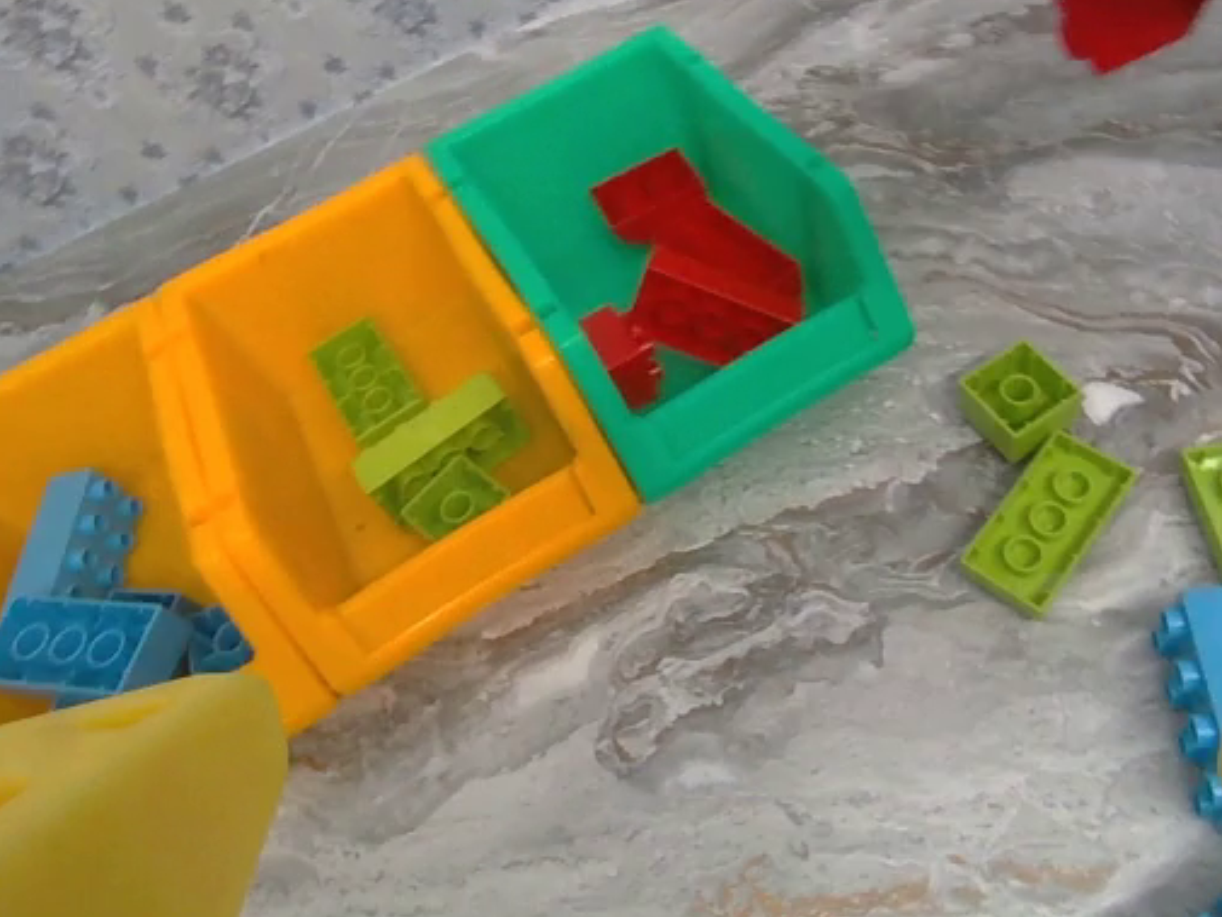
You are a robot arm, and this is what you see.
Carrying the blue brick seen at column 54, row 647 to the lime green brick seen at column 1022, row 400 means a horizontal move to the right in the frame.
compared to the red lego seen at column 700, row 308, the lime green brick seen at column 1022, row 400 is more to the right in this shot.
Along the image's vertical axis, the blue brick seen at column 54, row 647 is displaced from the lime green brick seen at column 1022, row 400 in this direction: down.
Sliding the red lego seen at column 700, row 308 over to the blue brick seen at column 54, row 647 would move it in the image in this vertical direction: down.
